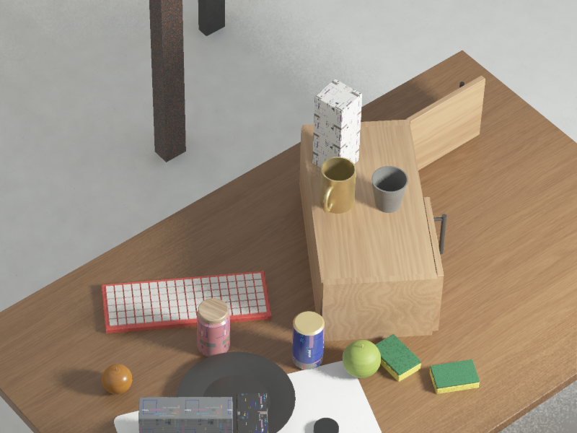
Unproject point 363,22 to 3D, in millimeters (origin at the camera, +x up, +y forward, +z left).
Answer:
(556, 6642, -217)

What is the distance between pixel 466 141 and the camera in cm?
536.9

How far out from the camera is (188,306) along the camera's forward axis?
5001mm

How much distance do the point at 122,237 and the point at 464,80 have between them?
3.557 feet

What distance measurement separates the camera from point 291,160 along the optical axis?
532.6cm

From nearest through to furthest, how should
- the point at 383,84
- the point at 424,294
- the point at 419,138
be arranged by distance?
the point at 424,294, the point at 419,138, the point at 383,84

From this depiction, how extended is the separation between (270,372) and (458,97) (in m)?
0.81

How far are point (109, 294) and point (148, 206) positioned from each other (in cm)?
114.0

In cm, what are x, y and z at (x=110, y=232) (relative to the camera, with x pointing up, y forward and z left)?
(-4.3, 607.5, 46.7)

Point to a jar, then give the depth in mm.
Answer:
(213, 327), 4848 mm

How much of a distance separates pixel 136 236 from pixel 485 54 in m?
1.74

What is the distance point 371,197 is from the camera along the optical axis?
5.00 meters

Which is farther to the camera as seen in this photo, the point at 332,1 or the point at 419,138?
the point at 332,1

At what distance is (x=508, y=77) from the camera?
649.8 cm

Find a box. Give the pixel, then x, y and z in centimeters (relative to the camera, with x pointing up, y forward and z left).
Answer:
(337, 123), at (19.7, 492.3, -10.4)

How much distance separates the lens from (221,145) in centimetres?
629.9

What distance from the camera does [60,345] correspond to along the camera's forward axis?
4.94 meters

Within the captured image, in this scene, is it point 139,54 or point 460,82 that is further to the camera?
point 139,54

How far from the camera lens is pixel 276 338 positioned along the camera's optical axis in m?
4.97
